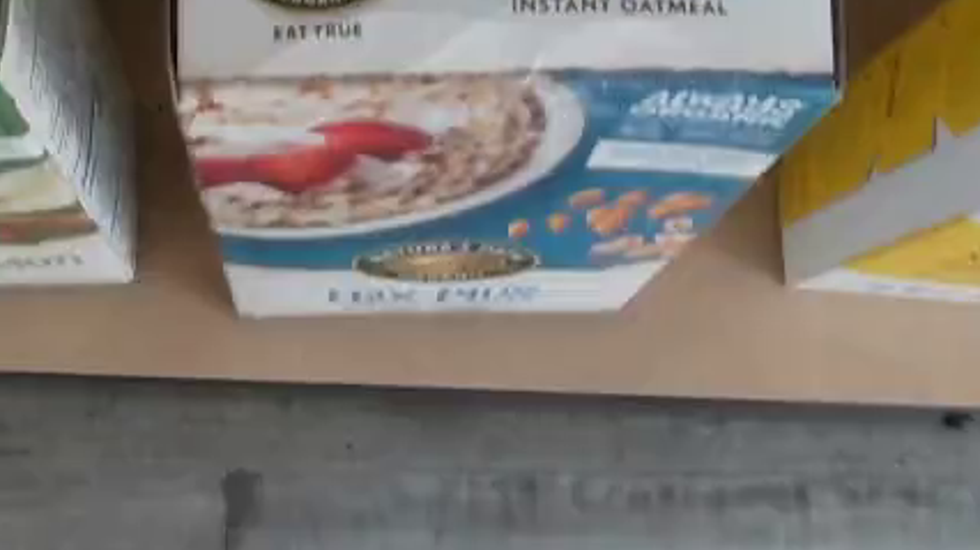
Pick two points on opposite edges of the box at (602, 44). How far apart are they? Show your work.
Physical size ≈ 12.2 cm
Opposite edges: (175, 48), (833, 43)
Size in pixels = √((833 − 175)² + (48 − 43)²) = 658 px
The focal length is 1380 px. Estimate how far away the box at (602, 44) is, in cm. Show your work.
Distance from the camera = focal length × physical size ÷ size in pixels = 1380 × 12.2 ÷ 658 = 25.6 cm
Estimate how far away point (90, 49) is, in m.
0.361
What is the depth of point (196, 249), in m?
0.464
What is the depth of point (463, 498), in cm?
53.0
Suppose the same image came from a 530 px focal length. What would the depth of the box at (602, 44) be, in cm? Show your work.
Distance from the camera = focal length × physical size ÷ size in pixels = 530 × 12.2 ÷ 658 = 9.8 cm
